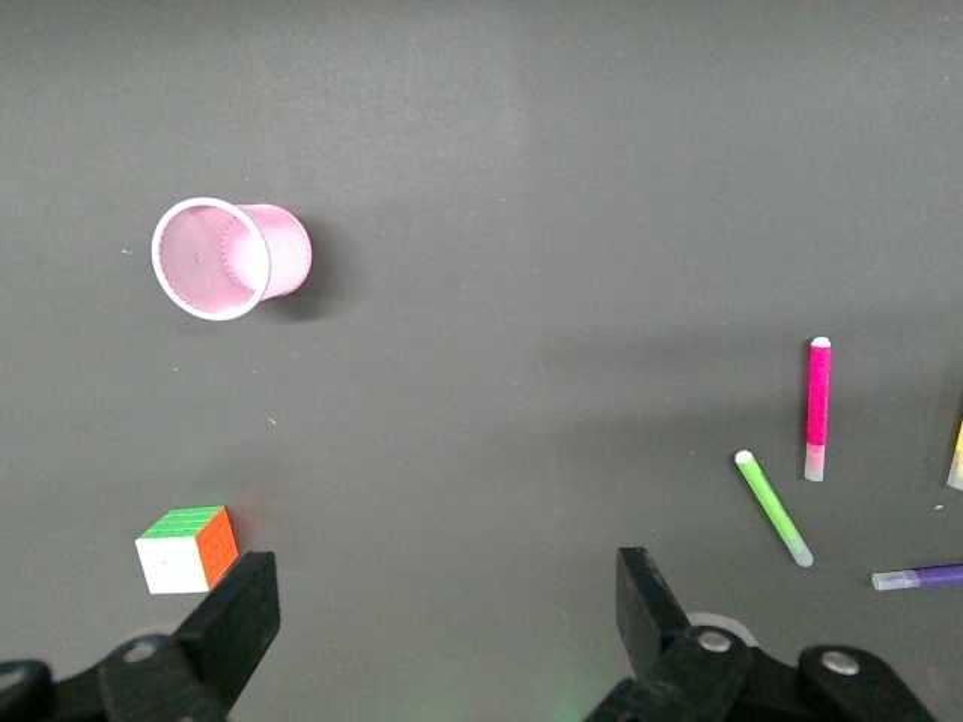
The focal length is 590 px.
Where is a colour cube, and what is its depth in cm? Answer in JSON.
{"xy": [190, 548], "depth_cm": 54.8}
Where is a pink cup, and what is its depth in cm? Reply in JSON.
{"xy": [230, 259], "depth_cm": 51.2}
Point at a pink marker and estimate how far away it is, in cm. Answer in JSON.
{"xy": [817, 408], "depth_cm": 50.6}
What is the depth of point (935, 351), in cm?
49.4
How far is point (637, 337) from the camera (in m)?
0.513
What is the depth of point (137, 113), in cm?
49.9
